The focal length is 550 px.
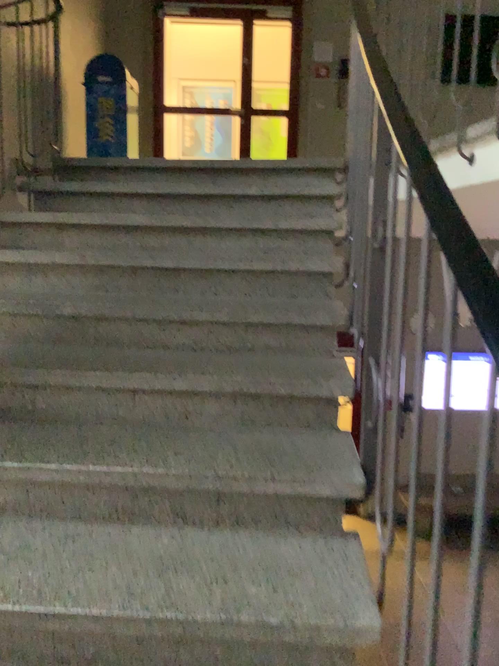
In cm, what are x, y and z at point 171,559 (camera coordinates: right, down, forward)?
(-17, 53, 124)

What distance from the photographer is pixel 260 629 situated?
108cm

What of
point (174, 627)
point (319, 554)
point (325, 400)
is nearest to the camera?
point (174, 627)

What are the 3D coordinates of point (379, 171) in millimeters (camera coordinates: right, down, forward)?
(324, -381, 1364)

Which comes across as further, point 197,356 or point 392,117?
point 197,356

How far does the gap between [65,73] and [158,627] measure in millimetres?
3370

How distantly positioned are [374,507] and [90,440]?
793 mm

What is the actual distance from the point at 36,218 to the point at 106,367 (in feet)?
3.91

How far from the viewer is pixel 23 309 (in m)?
2.07

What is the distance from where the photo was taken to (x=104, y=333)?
1.97m

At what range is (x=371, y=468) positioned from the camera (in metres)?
1.37

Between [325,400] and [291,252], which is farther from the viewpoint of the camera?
[291,252]

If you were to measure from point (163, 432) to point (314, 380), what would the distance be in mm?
466

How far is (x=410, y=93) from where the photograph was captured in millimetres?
2514

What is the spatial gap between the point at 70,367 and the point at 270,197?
1.31 meters

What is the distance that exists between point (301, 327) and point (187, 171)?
1.23 metres

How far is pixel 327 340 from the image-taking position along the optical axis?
187 centimetres

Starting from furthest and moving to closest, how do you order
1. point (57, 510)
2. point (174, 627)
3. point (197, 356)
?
point (197, 356) → point (57, 510) → point (174, 627)

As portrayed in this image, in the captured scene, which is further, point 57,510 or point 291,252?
point 291,252

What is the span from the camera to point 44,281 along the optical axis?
226 cm

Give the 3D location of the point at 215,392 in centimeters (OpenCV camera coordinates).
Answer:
(-10, 20, 162)

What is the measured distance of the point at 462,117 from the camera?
2107mm

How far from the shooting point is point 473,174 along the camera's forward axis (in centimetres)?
207
